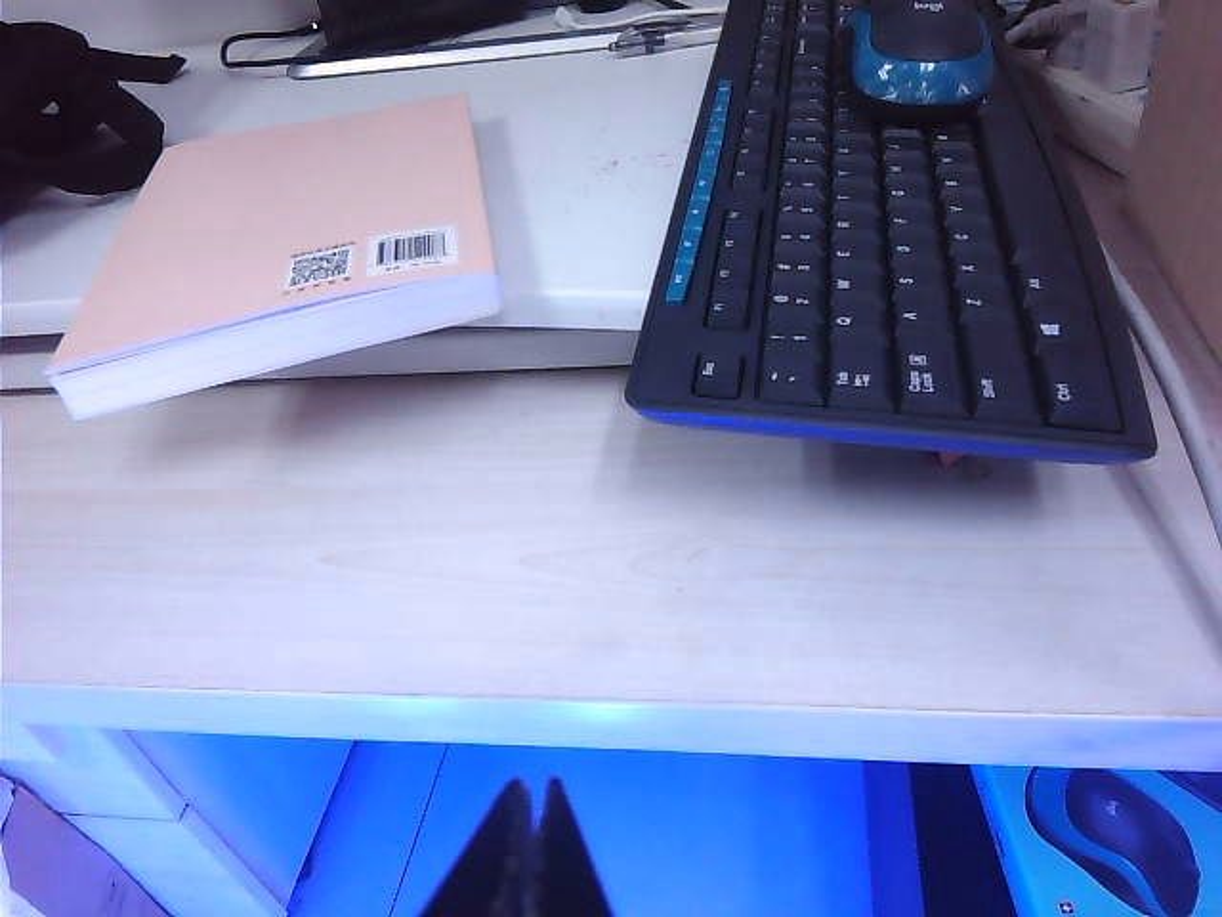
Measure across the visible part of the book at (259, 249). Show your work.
True size ≈ 16.0 cm
Edge pixels: (87, 293), (481, 194)
Apparent size = √((481 - 87)² + (293 - 194)²) = 406 px
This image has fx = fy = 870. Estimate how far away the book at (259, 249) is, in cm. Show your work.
Depth = focal length × true size / apparent size = 870 × 16.0 / 406 = 34.3 cm
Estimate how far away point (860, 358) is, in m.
0.249
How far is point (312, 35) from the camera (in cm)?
70.8
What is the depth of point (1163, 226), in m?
0.378
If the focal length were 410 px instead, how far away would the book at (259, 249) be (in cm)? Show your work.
Depth = focal length × true size / apparent size = 410 × 16.0 / 406 = 16.2 cm
